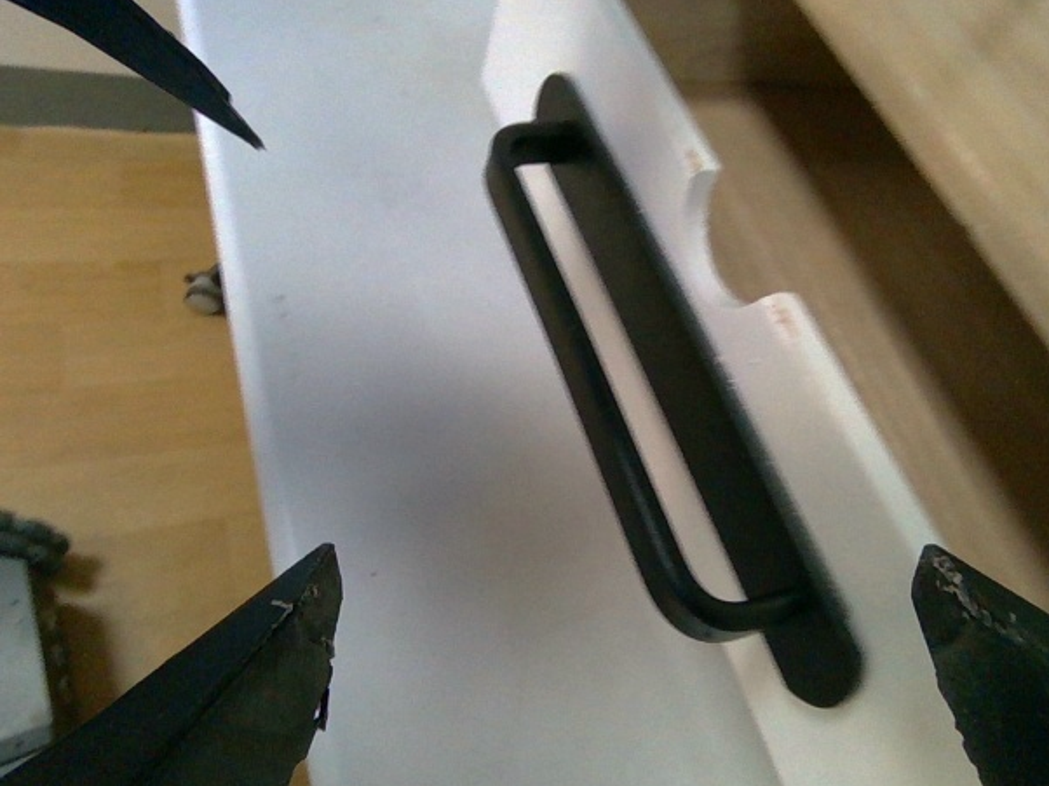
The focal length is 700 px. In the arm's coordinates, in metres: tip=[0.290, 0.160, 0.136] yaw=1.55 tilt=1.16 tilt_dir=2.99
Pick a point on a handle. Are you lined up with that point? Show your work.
Handle: pixel (654, 386)
Where the gripper would land if lowered straight down: (408, 766)
Error right in the image: about 0.035 m
Error up in the image: about 0.078 m
Image right, in the arm's axes = (cos(yaw), sin(yaw)) = (cos(1.55), sin(1.55)) = (0.021, 1.000)
Image up, in the arm's axes = (-sin(yaw), cos(yaw)) = (-1.000, 0.021)
Move = error right * image right + error up * image up = 0.035 * (0.021, 1.000) + 0.078 * (-1.000, 0.021) = (-0.077, 0.037) m
Goal = tip + move = (0.290, 0.160) + (-0.077, 0.037) = (0.213, 0.197) m
Distance to move = sqrt((-0.077)^2 + 0.037^2) = 0.085 m
Lined up (within 0.02 m)? 0.085 >= 0.02, so no
